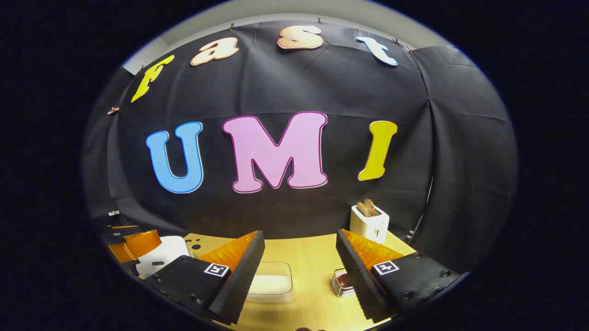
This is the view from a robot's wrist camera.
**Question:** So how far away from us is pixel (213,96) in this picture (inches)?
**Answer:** roughly 15.7 in

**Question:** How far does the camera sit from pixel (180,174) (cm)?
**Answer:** roughly 45.9 cm

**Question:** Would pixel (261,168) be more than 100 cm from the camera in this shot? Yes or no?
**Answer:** no

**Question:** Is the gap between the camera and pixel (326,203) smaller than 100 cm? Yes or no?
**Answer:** yes

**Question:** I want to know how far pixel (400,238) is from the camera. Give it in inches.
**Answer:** roughly 25.4 in

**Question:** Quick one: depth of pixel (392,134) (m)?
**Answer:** roughly 0.549 m

